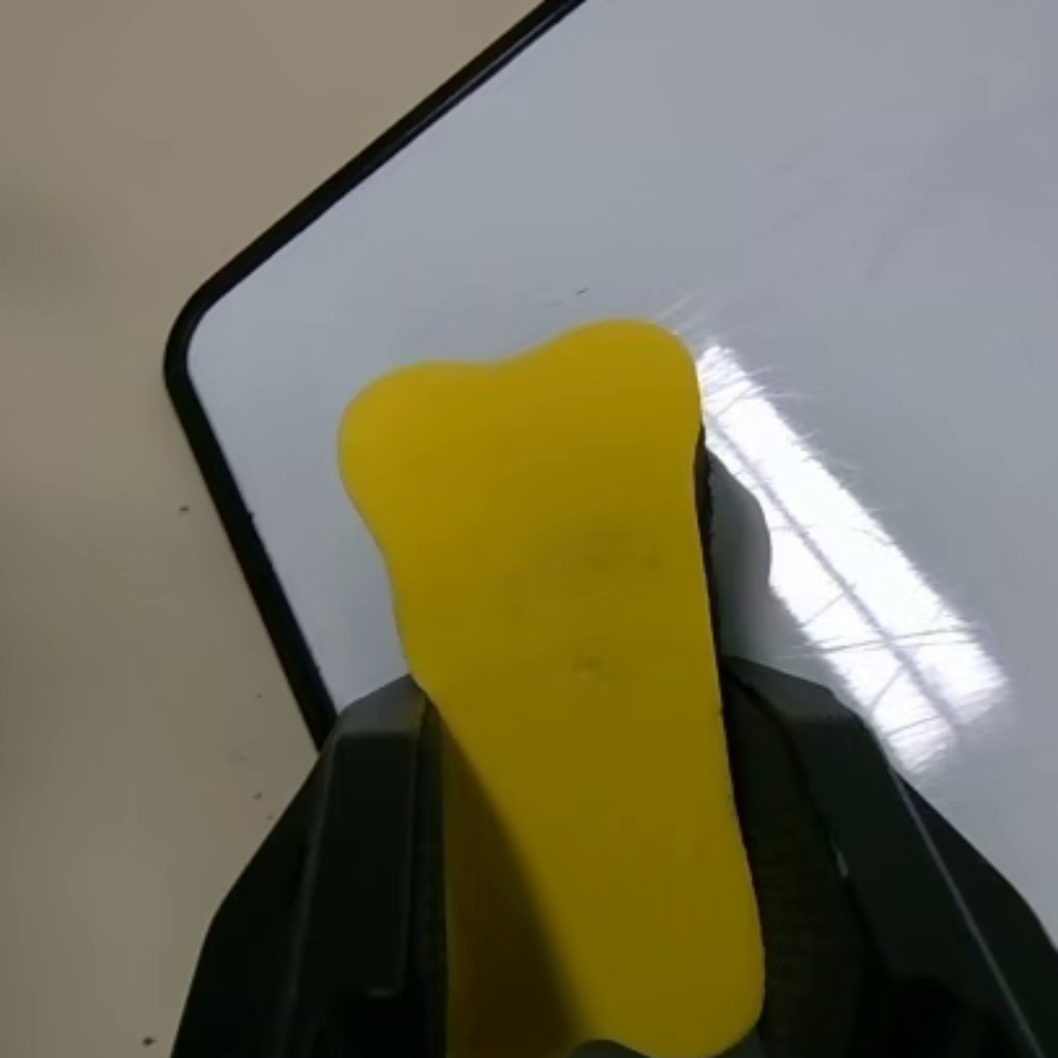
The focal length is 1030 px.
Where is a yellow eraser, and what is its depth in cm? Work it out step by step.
Location: (522, 486)
Edges: (510, 361), (601, 1037)
Apparent span = sqrt((601 - 510)**2 + (1037 - 361)**2) = 682 px
True span ~ 6.0 cm
Distance = focal length * true span / apparent span = 1030 * 6.0 / 682 = 9.1 cm
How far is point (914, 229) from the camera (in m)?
0.105
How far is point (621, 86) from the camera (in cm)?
12.0
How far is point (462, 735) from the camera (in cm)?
9.0
